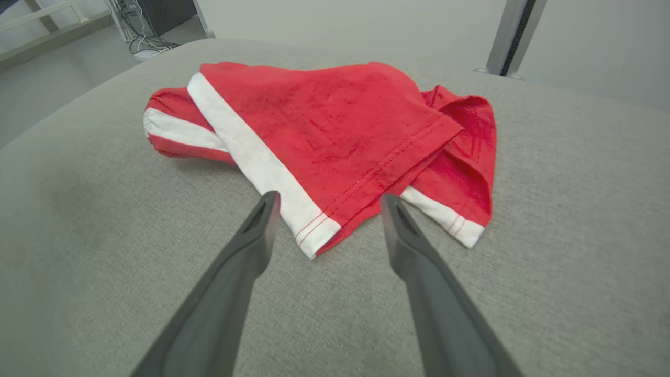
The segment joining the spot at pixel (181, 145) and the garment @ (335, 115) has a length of 0.125 metres.
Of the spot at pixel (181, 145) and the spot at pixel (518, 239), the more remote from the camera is the spot at pixel (181, 145).
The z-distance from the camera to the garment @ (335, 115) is 0.196 metres.
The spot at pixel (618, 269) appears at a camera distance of 0.143 metres.
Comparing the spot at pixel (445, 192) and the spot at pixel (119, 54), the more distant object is the spot at pixel (119, 54).
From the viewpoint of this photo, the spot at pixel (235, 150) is 0.202 metres away.
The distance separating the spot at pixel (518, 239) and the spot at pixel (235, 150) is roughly 0.210 metres.
